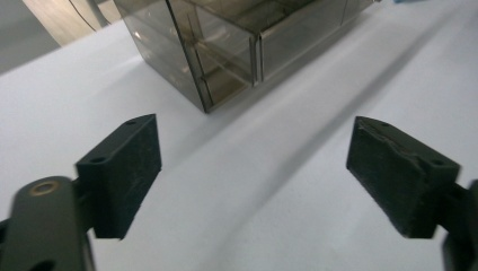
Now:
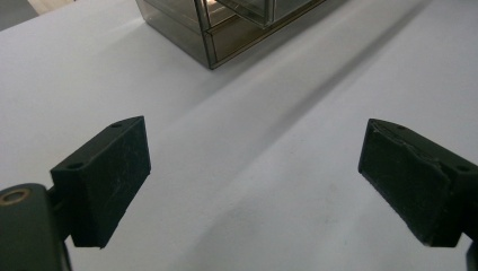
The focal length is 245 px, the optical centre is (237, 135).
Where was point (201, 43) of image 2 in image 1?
[195, 89]
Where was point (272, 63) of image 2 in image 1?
[269, 105]
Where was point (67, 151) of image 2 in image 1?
hidden
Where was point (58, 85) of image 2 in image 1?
[56, 129]
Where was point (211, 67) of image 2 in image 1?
[207, 110]
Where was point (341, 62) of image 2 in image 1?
[341, 103]
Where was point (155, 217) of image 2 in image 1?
out of view
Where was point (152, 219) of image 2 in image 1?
out of view
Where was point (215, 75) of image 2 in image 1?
[212, 118]
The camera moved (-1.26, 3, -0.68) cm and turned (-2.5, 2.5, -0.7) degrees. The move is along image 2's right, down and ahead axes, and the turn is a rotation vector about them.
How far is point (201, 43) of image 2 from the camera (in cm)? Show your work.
Same point in image 1: (195, 89)
Lens distortion: small
Without the rotation = (195, 89) rotated by (2.5, -2.5, 0.7) degrees = (184, 77)
Parallax in y = 77 - 43 = 34 px
Pixels from centre = 77 - 135 = -58 px
Depth = (focal length * move down - pixels from centre * move ahead) / parallax = (245 * 3 - (-58) * (-0.68)) / 34 = (735 - 39.44) / 34 = 695.56 / 34 = 20.5 cm
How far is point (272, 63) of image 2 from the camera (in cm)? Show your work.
Same point in image 1: (269, 105)
Lens distortion: small
Without the rotation = (269, 105) rotated by (2.5, -2.5, 0.7) degrees = (259, 95)
Parallax in y = 95 - 63 = 32 px
Pixels from centre = 95 - 135 = -40 px
Depth = (focal length * move down - pixels from centre * move ahead) / parallax = (245 * 3 - (-40) * (-0.68)) / 32 = (735 - 27.2) / 32 = 707.8 / 32 = 22.1 cm
